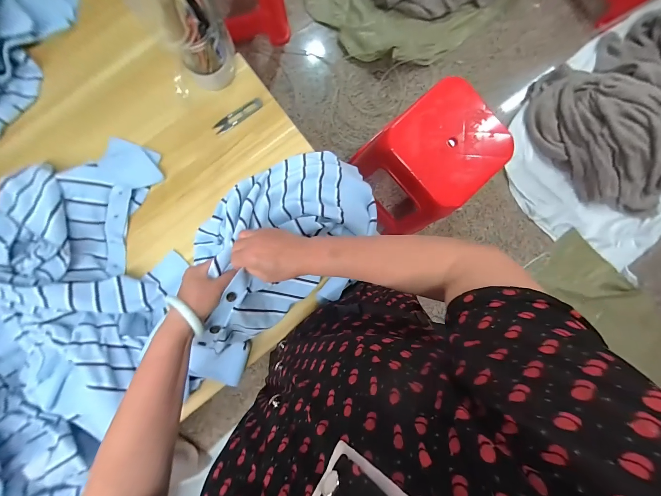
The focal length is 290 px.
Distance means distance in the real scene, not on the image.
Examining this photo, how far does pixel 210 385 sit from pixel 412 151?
764 mm

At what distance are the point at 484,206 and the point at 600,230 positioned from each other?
0.585 m

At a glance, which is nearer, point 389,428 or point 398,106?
point 389,428

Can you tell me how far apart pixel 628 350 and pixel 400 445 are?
6.194ft

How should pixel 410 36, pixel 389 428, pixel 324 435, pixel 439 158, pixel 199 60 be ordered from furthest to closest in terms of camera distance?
pixel 410 36 → pixel 439 158 → pixel 199 60 → pixel 324 435 → pixel 389 428

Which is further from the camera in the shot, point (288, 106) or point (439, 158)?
point (288, 106)

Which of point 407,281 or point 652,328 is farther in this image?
point 652,328

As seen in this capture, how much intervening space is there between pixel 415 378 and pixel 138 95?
0.652m

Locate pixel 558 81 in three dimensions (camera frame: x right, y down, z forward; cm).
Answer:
(105.9, -77.4, 132.7)

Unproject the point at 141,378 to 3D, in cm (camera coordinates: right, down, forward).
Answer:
(-20.7, 14.3, 31.4)

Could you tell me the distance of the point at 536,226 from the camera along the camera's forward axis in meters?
1.374

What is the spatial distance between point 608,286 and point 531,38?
1220mm

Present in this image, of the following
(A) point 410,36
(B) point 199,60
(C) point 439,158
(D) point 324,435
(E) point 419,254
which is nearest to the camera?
(D) point 324,435

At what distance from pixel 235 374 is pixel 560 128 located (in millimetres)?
1647

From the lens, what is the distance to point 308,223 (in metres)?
0.468

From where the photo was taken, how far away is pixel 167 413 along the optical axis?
317 mm

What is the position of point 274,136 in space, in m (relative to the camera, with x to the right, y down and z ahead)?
(-0.108, -0.216, 0.554)

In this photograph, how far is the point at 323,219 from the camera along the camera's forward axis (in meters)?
0.483

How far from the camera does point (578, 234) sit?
4.427ft

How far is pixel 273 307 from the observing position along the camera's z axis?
0.491 metres

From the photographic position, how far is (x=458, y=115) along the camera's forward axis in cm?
80.2

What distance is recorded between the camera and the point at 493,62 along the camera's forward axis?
52.20 inches

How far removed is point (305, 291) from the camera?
52.5cm
